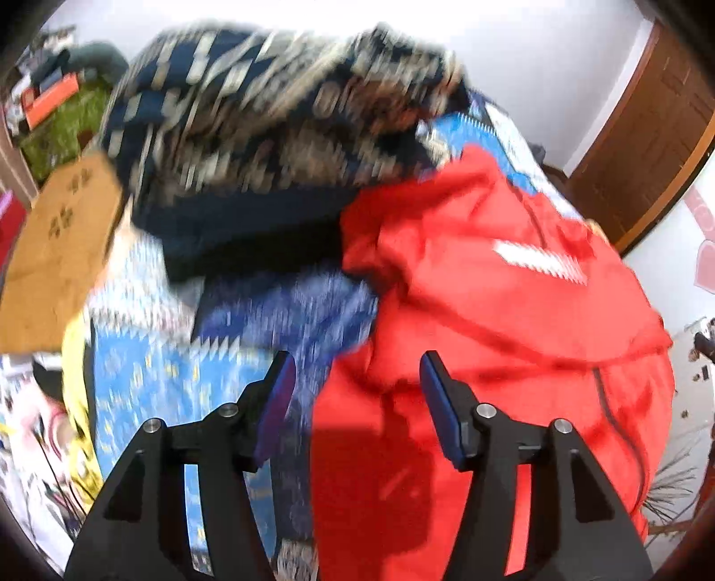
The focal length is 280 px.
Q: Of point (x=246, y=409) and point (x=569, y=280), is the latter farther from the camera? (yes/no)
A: yes
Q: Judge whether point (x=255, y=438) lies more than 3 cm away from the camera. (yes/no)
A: yes
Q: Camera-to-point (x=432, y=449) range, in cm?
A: approx. 15 cm
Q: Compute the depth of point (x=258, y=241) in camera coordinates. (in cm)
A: approx. 24 cm
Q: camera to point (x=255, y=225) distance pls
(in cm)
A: approx. 19 cm
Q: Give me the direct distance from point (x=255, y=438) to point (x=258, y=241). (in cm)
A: approx. 20 cm
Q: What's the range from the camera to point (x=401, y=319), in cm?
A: approx. 20 cm
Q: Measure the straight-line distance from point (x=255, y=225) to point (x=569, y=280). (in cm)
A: approx. 35 cm
